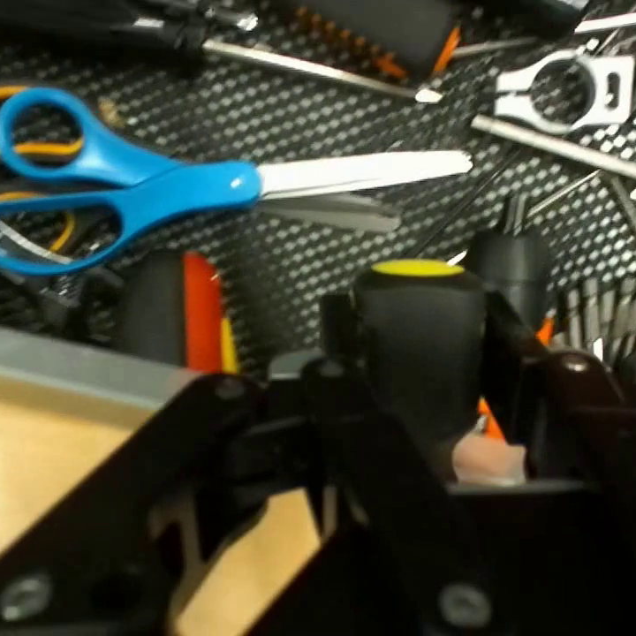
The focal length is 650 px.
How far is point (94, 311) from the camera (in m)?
0.315
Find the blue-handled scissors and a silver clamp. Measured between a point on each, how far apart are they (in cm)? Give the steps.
Blue-handled scissors: at (170, 188), depth: about 29.8 cm
Silver clamp: at (606, 71), depth: about 28.2 cm
Offset in the image plane: about 20.0 cm
Depth offset = 29.8 - 28.2 = 1.6 cm
Total distance = sqrt(offset in the image plane^2 + depth offset^2) = sqrt(20.0^2 + 1.6^2) = 20.1 cm
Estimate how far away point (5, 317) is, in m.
0.313
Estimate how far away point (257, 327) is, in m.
0.321
